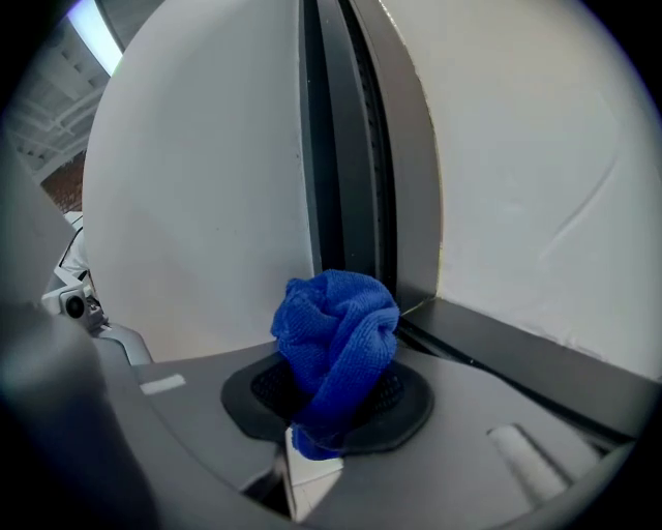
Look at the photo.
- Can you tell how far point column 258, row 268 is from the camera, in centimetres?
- 17.0 centimetres
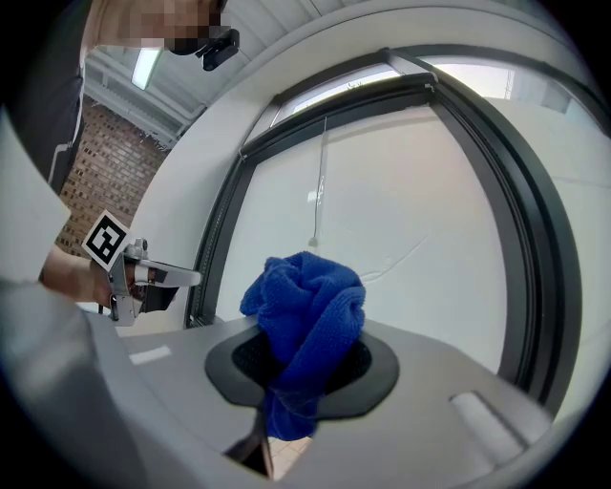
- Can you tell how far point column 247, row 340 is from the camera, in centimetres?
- 5.8 centimetres
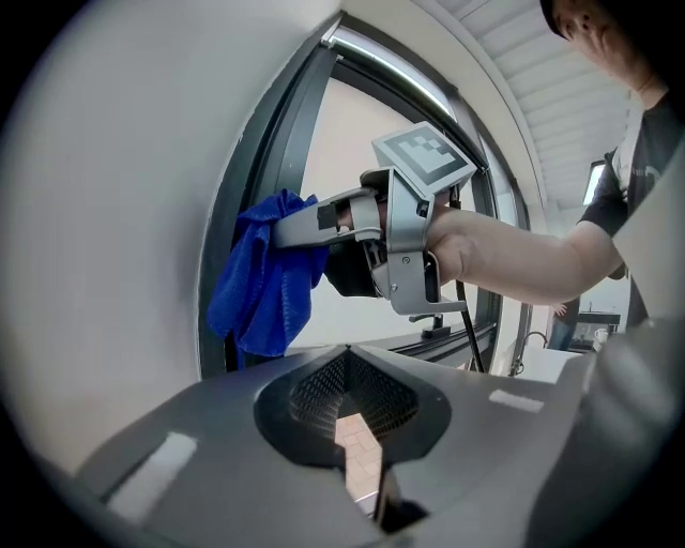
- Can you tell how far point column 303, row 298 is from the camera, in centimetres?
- 13.9 centimetres
